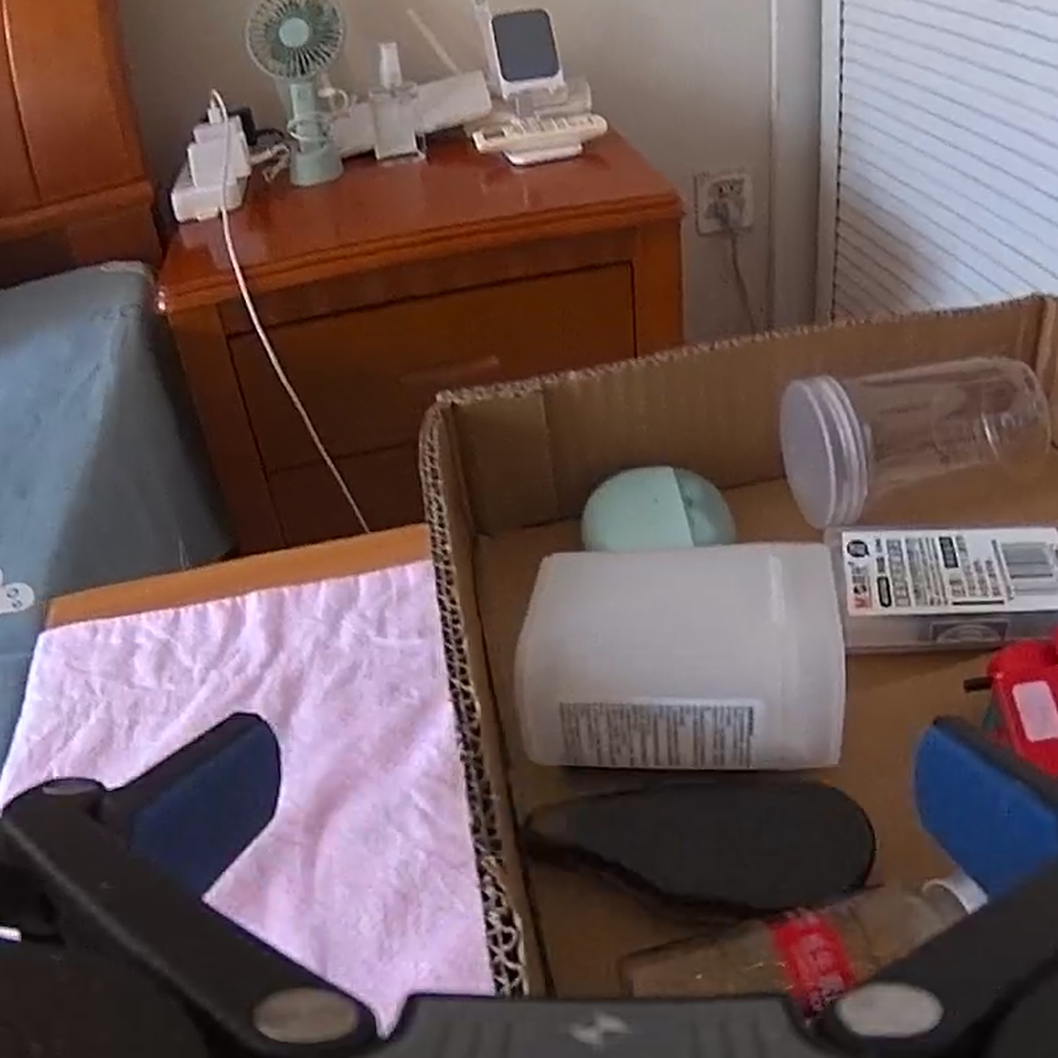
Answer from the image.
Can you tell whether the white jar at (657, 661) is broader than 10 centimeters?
Nope

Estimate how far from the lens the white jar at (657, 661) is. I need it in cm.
Roughly 24.3 centimeters

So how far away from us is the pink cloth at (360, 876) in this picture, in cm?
Roughly 26.3 centimeters

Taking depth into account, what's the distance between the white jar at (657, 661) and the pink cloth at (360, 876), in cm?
Roughly 10.9 centimeters

